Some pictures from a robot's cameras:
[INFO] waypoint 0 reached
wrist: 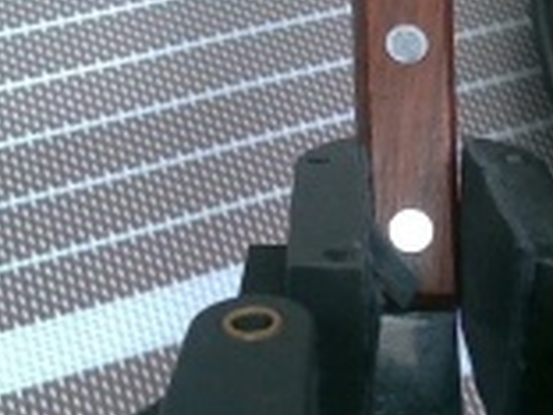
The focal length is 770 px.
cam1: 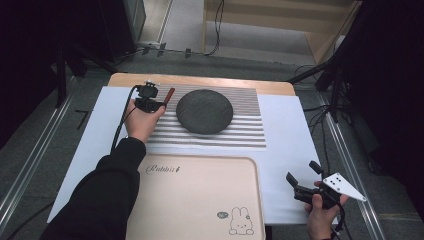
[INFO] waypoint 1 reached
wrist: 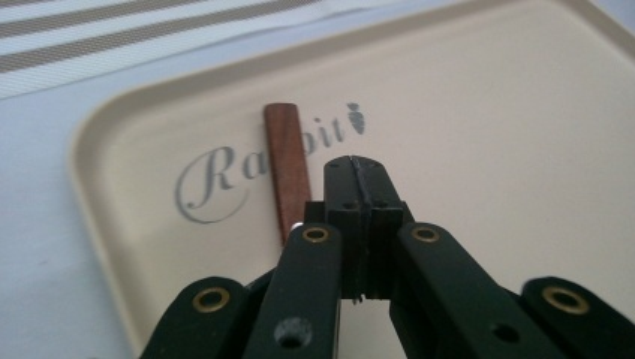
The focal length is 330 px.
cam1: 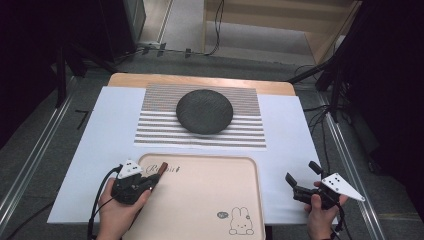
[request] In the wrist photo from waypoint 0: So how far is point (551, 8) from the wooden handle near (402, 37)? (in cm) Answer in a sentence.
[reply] In the real scene, point (551, 8) and the wooden handle near (402, 37) are separated by 6.6 cm, point to point.
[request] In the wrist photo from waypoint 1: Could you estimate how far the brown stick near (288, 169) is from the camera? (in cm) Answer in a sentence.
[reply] Along the camera's viewing axis, the brown stick near (288, 169) is 14.2 cm out.
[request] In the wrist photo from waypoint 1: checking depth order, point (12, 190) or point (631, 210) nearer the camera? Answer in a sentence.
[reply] Comparing point (12, 190) and point (631, 210), the smaller distance from the camera belongs to point (12, 190).
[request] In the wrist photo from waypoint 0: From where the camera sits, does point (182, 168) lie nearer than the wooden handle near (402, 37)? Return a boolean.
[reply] False
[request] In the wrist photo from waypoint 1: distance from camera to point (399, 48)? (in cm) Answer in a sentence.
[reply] The image puts point (399, 48) at a depth of 20.4 cm.
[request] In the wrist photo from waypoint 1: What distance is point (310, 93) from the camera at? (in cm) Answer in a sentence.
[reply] Point (310, 93) sits 17.1 cm from the camera.
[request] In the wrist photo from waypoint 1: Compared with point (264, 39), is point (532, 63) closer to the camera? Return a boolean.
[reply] False
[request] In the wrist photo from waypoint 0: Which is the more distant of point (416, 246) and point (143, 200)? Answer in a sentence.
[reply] Of point (416, 246) and point (143, 200), the camera is farther from point (143, 200).
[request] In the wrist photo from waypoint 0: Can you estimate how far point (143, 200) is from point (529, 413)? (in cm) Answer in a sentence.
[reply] The direct distance between point (529, 413) and point (143, 200) works out to 9.6 cm.
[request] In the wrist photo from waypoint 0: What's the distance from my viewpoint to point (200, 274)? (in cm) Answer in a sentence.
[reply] From where the picture was taken, point (200, 274) is about 15.1 cm away.
